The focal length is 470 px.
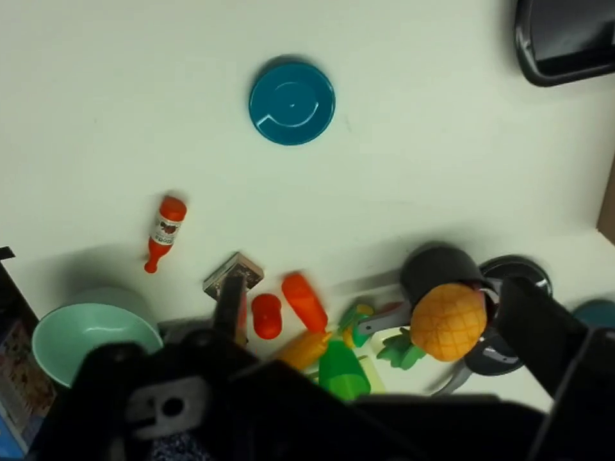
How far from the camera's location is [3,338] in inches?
32.96

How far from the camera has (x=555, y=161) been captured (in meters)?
0.633

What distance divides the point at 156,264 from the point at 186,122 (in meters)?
0.213

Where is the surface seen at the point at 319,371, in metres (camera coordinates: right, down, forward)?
(0.017, 0.216, 0.719)

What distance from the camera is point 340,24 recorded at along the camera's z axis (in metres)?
0.510

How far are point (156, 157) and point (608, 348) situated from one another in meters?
0.529

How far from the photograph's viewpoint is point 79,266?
63.6 cm

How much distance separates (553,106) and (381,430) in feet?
2.016

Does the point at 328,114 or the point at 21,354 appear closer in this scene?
the point at 328,114

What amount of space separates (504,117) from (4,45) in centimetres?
57.4

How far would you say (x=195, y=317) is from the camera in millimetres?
709

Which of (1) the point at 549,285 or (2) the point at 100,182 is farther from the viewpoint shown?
(1) the point at 549,285

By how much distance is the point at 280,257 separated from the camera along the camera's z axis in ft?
2.186

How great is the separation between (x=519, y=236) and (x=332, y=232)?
0.270 m

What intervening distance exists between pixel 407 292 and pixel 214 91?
37.8cm

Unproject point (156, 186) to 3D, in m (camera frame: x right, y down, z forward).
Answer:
(-0.192, -0.056, 0.586)

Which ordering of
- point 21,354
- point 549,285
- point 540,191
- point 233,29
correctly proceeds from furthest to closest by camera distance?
1. point 21,354
2. point 549,285
3. point 540,191
4. point 233,29

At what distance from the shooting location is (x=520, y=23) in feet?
1.629

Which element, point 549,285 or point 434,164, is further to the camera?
point 549,285

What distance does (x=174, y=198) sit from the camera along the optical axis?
0.596 metres

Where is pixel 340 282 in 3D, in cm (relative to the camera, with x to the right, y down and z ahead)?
(4.8, 7.8, 70.3)

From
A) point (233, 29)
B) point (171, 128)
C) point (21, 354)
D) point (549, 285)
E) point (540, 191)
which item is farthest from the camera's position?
point (21, 354)

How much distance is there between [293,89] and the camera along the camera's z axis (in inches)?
21.07
